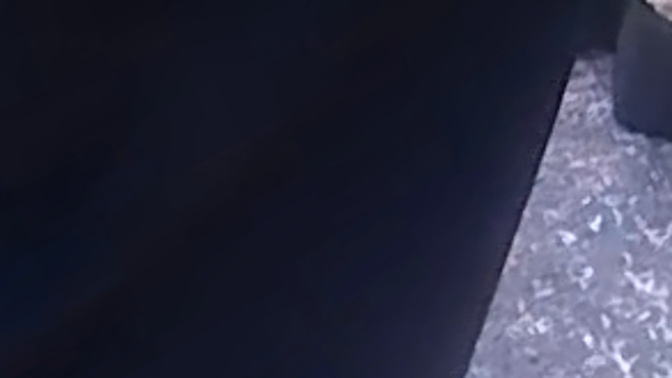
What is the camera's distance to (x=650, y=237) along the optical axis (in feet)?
2.483

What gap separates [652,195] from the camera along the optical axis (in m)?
0.788

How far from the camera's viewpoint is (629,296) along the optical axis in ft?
2.321

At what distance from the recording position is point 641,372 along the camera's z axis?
66.0 centimetres

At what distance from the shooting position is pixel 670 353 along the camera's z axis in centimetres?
66.8
